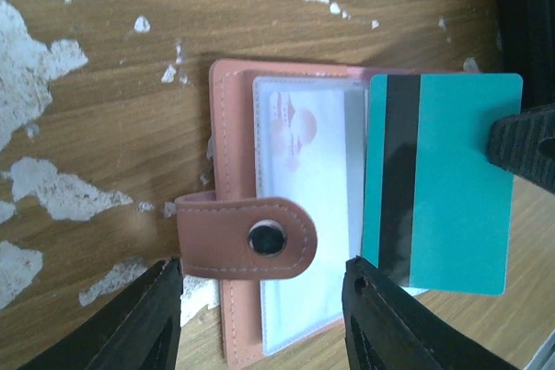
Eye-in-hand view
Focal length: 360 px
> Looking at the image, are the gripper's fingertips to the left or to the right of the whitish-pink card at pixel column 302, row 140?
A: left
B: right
A: left
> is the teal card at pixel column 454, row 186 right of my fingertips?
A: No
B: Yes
B: Yes
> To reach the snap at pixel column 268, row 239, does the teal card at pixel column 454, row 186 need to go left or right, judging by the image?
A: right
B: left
B: left
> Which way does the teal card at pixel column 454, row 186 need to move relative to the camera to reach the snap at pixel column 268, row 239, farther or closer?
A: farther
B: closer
B: closer
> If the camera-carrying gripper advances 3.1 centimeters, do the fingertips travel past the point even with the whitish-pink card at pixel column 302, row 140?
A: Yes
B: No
B: No
